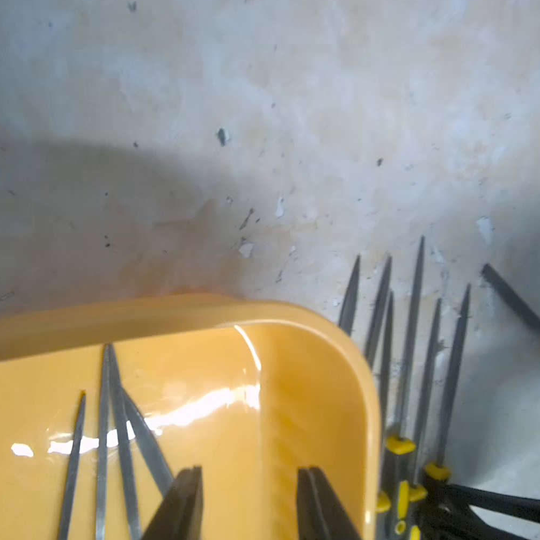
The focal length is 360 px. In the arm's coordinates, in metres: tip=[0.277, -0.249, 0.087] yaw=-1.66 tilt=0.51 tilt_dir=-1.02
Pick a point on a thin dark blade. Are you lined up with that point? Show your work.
Thin dark blade: at (506, 292)
Where the gripper would land: (259, 484)
Offset right in the image ≈ 0.217 m
Offset up in the image ≈ 0.015 m
Image right, in the arm's axes = (cos(yaw), sin(yaw)) = (cos(-1.66), sin(-1.66)) = (-0.089, -0.996)
Image up, in the arm's axes = (-sin(yaw), cos(yaw)) = (0.996, -0.089)
Move = offset right × image right + offset up × image up = 0.217 × (-0.089, -0.996) + 0.015 × (0.996, -0.089) = (-0.004, -0.217) m
New position = tip + move = (0.277, -0.249) + (-0.004, -0.217) = (0.273, -0.466) m
Distance to move = √((-0.004)² + (-0.217)²) = 0.217 m
Lined up (within 0.02 m)? 0.217 ≥ 0.02, so no
